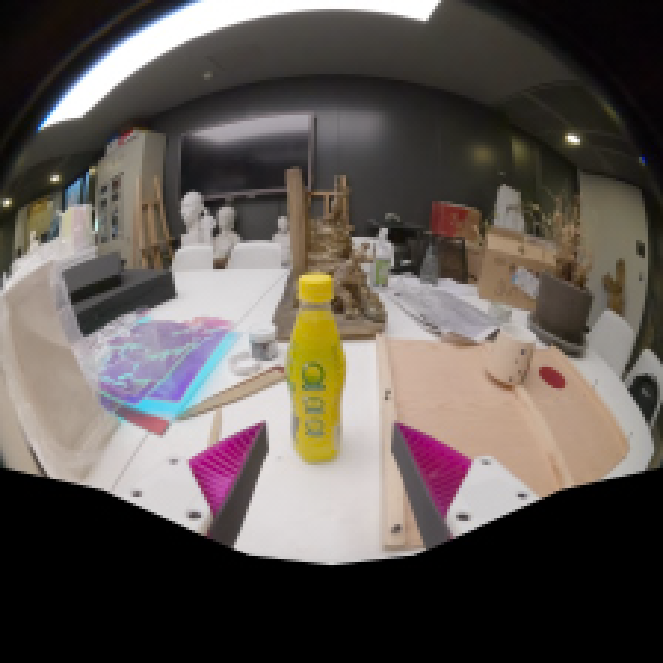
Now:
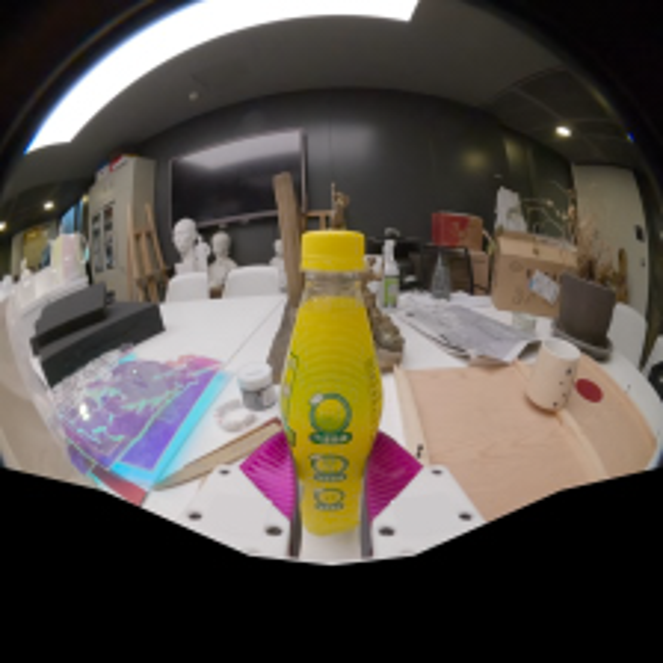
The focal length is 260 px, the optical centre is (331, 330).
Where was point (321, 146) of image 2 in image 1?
[329, 129]
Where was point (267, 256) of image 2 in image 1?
[271, 231]
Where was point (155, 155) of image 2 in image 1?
[165, 130]
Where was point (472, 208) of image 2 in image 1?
[473, 201]
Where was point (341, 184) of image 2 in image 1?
[346, 168]
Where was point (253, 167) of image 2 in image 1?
[262, 145]
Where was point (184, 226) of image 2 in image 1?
[191, 199]
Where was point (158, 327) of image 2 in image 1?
[170, 292]
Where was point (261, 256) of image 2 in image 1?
[265, 231]
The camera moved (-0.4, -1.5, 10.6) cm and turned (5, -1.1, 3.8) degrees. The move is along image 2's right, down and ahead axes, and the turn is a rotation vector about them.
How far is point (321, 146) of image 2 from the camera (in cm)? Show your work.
Same point in image 1: (329, 129)
Lens distortion: too large to triangulate
Depth: about 204.4 cm
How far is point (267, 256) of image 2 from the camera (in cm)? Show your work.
Same point in image 1: (271, 231)
Lens distortion: too large to triangulate
Depth: about 245.8 cm
